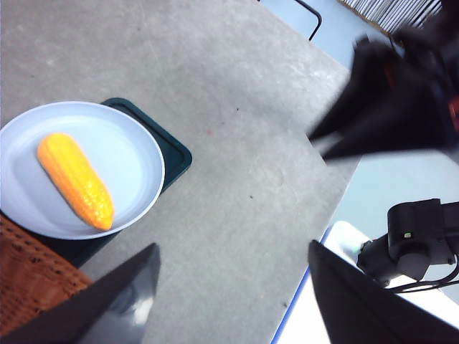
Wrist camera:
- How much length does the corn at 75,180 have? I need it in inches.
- about 5.7 in
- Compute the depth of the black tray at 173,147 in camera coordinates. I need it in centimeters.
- about 51.2 cm
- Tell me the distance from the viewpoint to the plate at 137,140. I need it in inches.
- about 19.2 in
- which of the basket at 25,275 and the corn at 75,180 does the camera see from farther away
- the corn
